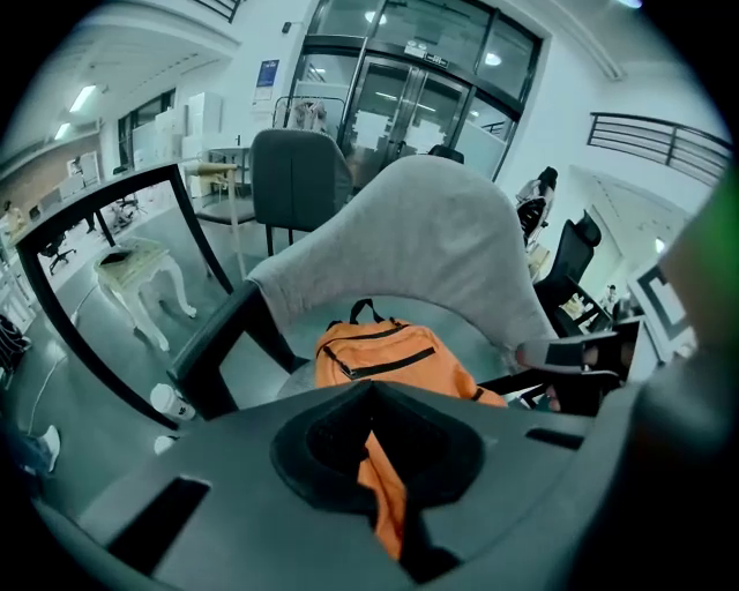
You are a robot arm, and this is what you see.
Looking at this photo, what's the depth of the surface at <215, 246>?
113.9 cm

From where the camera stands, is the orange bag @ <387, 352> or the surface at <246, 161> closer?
The orange bag @ <387, 352>

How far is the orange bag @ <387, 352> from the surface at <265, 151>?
73.2 cm

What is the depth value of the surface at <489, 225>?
26.7 cm

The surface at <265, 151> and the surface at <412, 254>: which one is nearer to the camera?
The surface at <412, 254>

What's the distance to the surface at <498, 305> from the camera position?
30.0 cm

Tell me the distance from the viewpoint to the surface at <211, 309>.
76.0 cm

